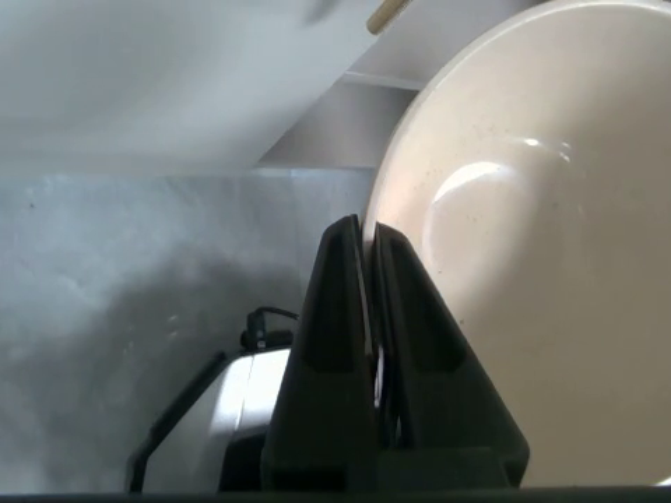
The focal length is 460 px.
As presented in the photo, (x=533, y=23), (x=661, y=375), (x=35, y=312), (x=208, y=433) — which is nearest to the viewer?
(x=533, y=23)

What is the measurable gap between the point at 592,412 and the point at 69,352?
0.705 meters

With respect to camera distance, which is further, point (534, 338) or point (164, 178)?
point (164, 178)

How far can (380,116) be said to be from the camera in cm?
83.6

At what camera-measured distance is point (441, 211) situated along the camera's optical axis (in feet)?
0.549

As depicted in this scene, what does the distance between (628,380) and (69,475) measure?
755 millimetres

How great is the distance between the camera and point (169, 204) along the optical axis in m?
0.744

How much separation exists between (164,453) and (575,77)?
533mm

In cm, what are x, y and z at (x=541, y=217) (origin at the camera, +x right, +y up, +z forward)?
(8.0, 1.3, 17.6)

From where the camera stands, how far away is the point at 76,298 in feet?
2.199

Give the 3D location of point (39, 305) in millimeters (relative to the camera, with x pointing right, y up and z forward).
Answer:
(-430, -78, 648)

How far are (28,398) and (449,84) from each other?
740 millimetres

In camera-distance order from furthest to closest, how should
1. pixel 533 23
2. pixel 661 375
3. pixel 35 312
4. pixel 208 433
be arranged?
pixel 35 312 > pixel 208 433 > pixel 661 375 > pixel 533 23

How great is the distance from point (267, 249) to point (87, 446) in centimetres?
41.6

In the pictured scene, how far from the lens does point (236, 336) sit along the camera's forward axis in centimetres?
77.7

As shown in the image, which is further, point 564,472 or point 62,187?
point 62,187

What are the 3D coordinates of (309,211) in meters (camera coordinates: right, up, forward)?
(-0.048, 0.076, 0.861)

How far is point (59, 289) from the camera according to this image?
66.1 centimetres

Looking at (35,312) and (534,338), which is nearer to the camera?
(534,338)

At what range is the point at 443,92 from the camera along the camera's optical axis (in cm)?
12.8

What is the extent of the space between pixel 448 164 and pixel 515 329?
70mm

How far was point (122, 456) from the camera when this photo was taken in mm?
688

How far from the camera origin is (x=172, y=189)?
2.453ft
